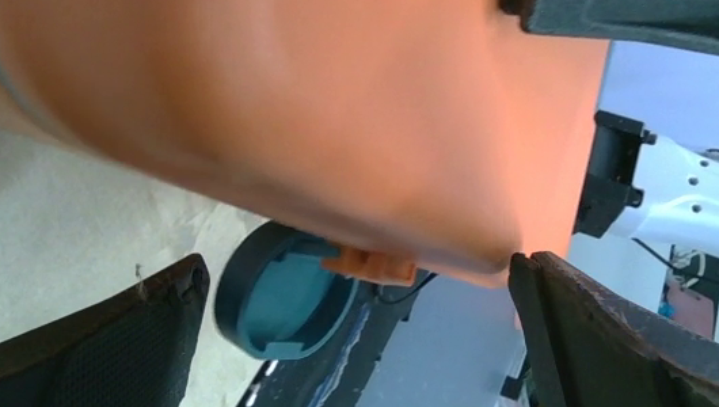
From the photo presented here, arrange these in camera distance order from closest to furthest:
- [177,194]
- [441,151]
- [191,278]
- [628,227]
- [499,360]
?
[441,151]
[191,278]
[177,194]
[628,227]
[499,360]

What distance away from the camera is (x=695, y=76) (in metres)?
0.627

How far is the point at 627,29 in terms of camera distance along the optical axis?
11.1 cm

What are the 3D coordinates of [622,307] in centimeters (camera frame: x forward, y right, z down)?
(10.4, 4.8, 1.9)

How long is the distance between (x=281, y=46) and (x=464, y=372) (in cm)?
63.4

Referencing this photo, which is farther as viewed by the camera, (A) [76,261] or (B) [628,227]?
(B) [628,227]

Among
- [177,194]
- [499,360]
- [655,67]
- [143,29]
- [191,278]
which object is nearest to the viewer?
[143,29]

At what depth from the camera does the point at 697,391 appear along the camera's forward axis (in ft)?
0.225

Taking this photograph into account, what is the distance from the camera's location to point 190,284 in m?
0.138

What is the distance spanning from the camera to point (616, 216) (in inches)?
14.52

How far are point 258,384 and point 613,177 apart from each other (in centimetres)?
25.7

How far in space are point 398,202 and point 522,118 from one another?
0.050 m

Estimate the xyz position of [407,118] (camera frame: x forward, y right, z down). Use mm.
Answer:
(95, 8, -14)

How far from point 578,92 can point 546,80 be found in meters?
0.042

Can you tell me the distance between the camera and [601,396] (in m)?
0.100

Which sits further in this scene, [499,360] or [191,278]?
[499,360]

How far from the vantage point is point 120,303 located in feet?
0.372

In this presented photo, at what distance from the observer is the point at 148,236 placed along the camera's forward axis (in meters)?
0.249

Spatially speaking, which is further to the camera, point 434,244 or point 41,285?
point 41,285

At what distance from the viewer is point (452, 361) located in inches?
24.00

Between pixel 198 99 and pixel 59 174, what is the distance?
162 millimetres

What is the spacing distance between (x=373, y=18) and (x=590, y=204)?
0.326 metres

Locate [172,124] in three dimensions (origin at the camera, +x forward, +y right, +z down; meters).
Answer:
(0.073, -0.023, -0.010)
